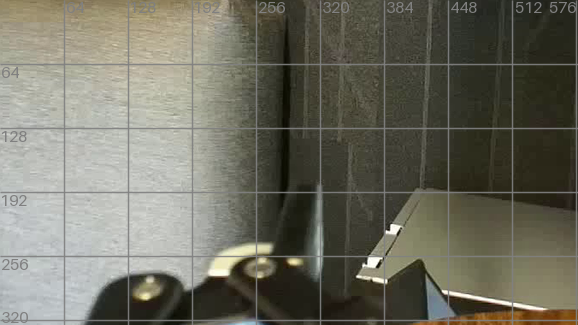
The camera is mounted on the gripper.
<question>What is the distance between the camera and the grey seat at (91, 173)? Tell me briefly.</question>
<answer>About 1.2 m from the camera.</answer>
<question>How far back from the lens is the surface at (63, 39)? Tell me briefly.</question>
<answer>Maybe 1.2 m.</answer>
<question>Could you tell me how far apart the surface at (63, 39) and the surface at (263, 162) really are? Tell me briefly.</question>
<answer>~0.4 m</answer>
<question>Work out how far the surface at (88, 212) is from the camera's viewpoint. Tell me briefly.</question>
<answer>Depth: 1.2 m.</answer>
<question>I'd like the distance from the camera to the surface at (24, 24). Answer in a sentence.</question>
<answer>It's about 1.2 m away.</answer>
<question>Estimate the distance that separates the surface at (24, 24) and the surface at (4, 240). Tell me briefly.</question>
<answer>Roughly 0.4 m in a straight line.</answer>
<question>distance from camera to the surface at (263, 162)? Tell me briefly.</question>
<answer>1.3 m from the camera.</answer>
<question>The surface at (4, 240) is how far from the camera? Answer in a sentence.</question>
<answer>I'd estimate 1.3 m.</answer>
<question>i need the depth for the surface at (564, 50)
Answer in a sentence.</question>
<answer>I'd estimate 1.3 m.</answer>
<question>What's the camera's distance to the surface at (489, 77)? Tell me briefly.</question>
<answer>Close to 1.4 m.</answer>
